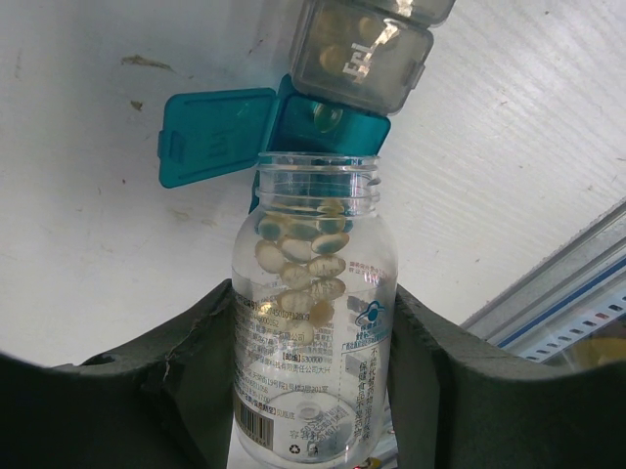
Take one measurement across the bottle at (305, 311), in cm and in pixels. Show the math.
Real size ≈ 4.7 cm
Endpoints: (235, 311), (392, 311)
Size in the image = 392 - 235 = 157 px
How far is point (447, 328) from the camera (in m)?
0.09
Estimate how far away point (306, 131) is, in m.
0.13
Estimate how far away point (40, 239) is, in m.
0.17
